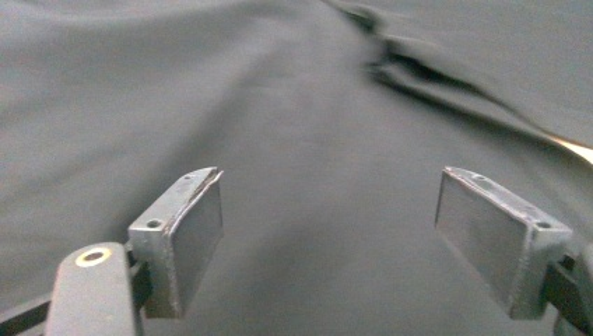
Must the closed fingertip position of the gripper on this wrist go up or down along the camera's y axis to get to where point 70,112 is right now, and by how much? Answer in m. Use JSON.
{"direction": "up", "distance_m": 0.043}

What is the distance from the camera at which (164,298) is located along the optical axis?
0.07m

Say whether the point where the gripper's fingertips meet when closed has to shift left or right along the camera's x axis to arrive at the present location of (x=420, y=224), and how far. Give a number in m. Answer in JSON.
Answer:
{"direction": "right", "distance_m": 0.055}

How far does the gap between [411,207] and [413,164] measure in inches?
1.15

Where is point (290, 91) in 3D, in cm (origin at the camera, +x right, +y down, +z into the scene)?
(-0.4, -5.2, 20.5)

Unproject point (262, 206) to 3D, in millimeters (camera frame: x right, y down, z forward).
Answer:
(-19, 20, 163)

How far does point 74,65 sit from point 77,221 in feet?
0.42

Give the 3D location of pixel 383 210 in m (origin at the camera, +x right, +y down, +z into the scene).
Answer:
(0.045, 0.022, 0.158)

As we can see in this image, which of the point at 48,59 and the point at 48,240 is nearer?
the point at 48,240

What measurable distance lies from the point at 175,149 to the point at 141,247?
124 mm

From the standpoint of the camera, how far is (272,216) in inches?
6.32

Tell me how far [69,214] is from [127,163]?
0.124 ft

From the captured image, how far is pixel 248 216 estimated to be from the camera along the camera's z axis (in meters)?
0.16

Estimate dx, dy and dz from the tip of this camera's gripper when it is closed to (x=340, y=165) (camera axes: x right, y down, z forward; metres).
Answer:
(0.016, -0.009, 0.062)

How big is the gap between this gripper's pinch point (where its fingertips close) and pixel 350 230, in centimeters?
5.0

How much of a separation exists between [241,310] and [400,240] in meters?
0.08

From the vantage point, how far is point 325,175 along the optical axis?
0.17 metres

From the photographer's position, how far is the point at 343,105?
7.82 inches

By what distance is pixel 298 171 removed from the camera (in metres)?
0.17

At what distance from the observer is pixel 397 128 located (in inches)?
7.45

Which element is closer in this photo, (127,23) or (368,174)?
(368,174)

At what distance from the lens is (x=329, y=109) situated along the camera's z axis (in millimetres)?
197

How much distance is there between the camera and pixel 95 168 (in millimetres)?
168

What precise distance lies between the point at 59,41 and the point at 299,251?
24.0 cm

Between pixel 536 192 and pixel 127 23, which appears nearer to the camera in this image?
pixel 536 192
